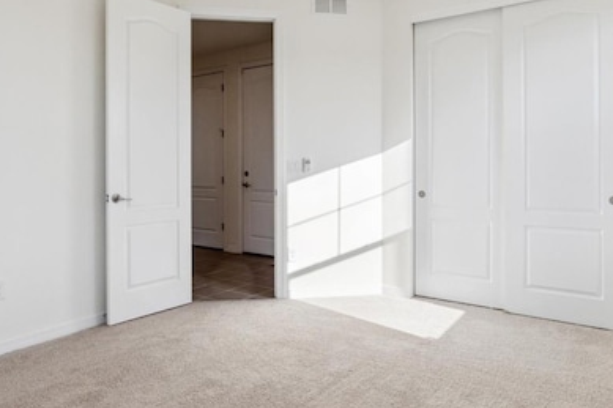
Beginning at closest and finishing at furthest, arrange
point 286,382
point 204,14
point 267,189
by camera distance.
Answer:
1. point 286,382
2. point 204,14
3. point 267,189

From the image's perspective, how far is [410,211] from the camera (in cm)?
452

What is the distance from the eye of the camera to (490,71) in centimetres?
407

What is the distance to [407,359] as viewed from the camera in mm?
3122

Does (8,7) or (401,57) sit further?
(401,57)

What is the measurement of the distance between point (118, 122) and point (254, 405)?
2.10m

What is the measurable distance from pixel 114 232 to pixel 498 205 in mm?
2824

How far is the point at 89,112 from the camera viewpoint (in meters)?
3.51

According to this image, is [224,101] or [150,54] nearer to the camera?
[150,54]

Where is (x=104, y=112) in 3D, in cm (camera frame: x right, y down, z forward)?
(-141, -64, 359)

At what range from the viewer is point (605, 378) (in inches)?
115

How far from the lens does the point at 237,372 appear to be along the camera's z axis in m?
2.89

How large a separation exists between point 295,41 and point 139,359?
2729mm

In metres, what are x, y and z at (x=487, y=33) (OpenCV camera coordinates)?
(1.38, -1.31, 4.06)

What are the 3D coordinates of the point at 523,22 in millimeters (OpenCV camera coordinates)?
(1562, -1313, 3844)

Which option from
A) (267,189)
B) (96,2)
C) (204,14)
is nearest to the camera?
(96,2)

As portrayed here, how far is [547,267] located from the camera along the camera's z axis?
3925 millimetres

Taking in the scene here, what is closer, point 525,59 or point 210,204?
point 525,59

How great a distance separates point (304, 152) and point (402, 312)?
1470 mm

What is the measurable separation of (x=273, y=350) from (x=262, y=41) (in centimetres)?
401

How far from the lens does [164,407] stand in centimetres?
246

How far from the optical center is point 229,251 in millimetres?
6696

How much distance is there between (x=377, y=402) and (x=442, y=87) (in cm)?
265
